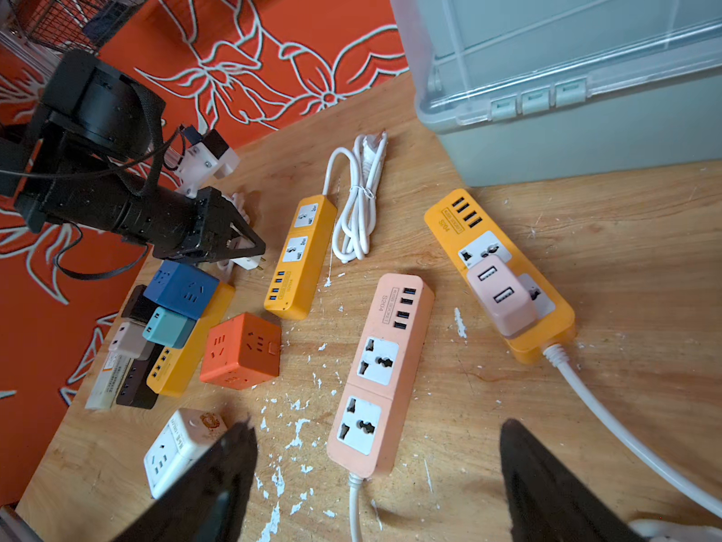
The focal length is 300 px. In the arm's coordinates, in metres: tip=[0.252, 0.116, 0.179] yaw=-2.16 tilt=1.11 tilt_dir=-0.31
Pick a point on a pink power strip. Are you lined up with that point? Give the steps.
Pink power strip: at (381, 361)
Spot straight below the gripper: (487, 459)
Gap right in the image ~ -0.072 m
Gap up in the image ~ 0.070 m
Image right, in the arm's axes = (cos(yaw), sin(yaw)) = (cos(-2.16), sin(-2.16)) = (-0.556, -0.831)
Image up, in the arm's axes = (-sin(yaw), cos(yaw)) = (0.831, -0.556)
Move = gap right * image right + gap up * image up = -0.072 * (-0.556, -0.831) + 0.070 * (0.831, -0.556) = (0.098, 0.021) m
Goal = tip + move = (0.252, 0.116) + (0.098, 0.021) = (0.350, 0.137) m
Distance to move = sqrt(0.098**2 + 0.021**2) = 0.100 m
Lined up (within 0.02 m)? 0.100 >= 0.02, so no
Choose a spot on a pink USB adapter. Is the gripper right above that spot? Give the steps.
Pink USB adapter: at (502, 295)
Spot straight below the gripper: (487, 459)
Gap right in the image ~ 0.039 m
Gap up in the image ~ 0.082 m
Image right, in the arm's axes = (cos(yaw), sin(yaw)) = (cos(-2.16), sin(-2.16)) = (-0.556, -0.831)
Image up, in the arm's axes = (-sin(yaw), cos(yaw)) = (0.831, -0.556)
Move = gap right * image right + gap up * image up = 0.039 * (-0.556, -0.831) + 0.082 * (0.831, -0.556) = (0.046, -0.078) m
Goal = tip + move = (0.252, 0.116) + (0.046, -0.078) = (0.298, 0.038) m
Distance to move = sqrt(0.046**2 + (-0.078)**2) = 0.091 m
Lined up (within 0.02 m)? 0.091 >= 0.02, so no
